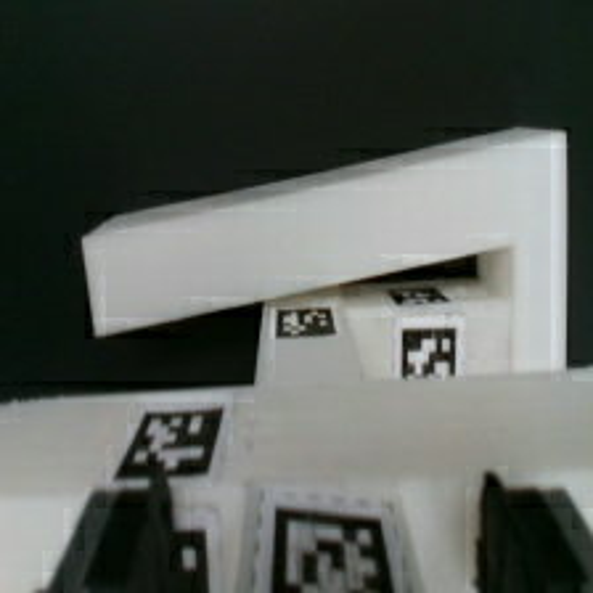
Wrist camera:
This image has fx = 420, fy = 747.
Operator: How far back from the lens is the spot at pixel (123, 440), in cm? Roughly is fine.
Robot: Approximately 9 cm.
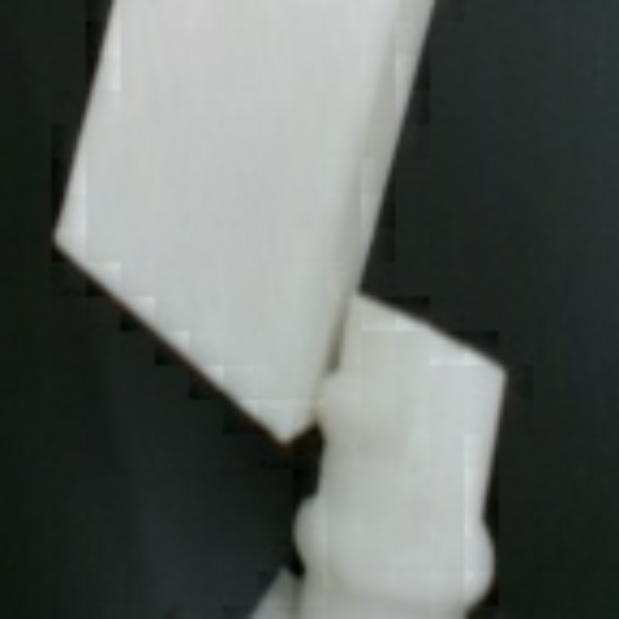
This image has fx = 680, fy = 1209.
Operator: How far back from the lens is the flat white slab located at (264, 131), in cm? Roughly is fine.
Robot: Approximately 8 cm.
